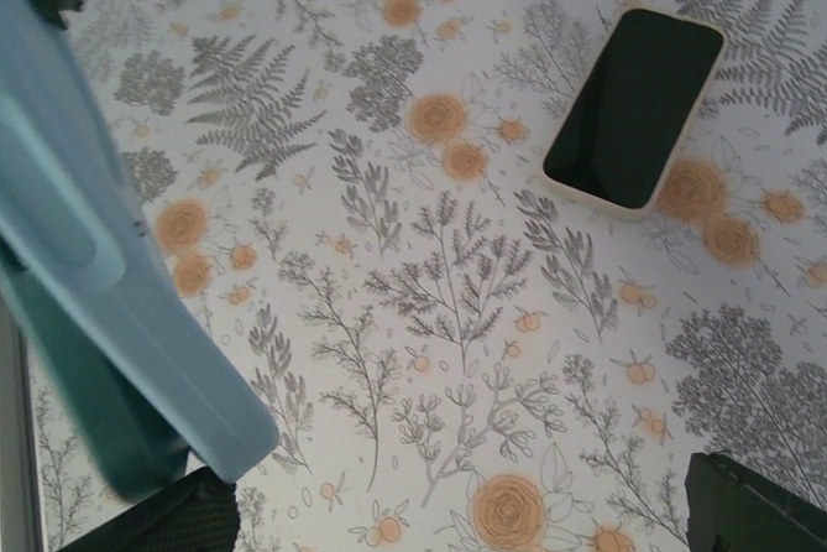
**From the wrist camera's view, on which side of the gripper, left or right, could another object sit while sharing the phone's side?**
right

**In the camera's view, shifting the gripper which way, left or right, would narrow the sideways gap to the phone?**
right

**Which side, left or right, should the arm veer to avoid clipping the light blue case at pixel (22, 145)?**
right

